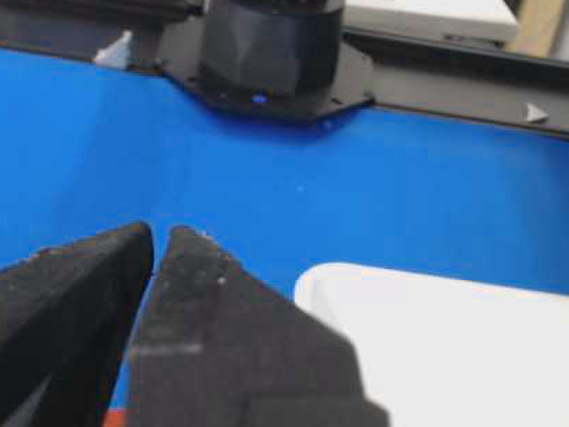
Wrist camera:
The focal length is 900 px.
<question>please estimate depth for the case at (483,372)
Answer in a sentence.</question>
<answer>It's 52.4 cm away.</answer>
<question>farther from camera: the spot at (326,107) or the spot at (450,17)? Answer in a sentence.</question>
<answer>My answer is the spot at (450,17).</answer>
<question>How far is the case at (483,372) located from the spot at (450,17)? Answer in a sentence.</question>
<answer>It's about 76.7 cm.</answer>
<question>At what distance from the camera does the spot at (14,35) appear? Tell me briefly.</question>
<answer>Roughly 85.3 cm from the viewpoint.</answer>
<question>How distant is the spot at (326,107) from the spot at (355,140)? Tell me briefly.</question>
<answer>Somewhere around 3.9 cm.</answer>
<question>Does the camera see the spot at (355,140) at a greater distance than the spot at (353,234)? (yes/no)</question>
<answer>yes</answer>
